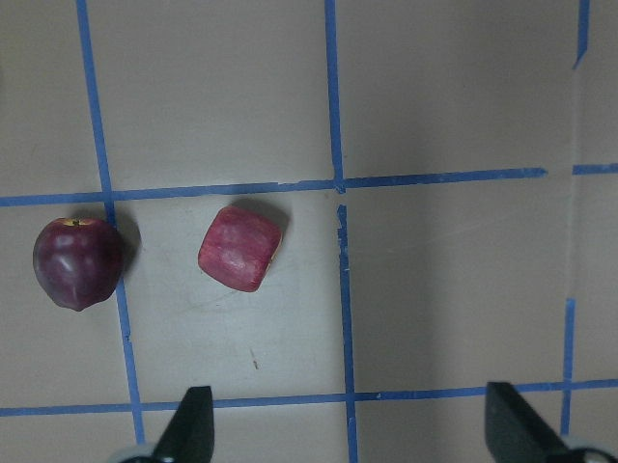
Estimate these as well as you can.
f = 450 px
Input: Exercise: find the lateral displacement from the fingertips to the apple at column 78, row 251.
Output: 227 mm to the left
Input: How much more forward travel do the fingers need to be level with the apple at column 78, row 251?
Output: 251 mm
Input: up or down in the picture so the gripper points at the apple at column 78, row 251
Output: up
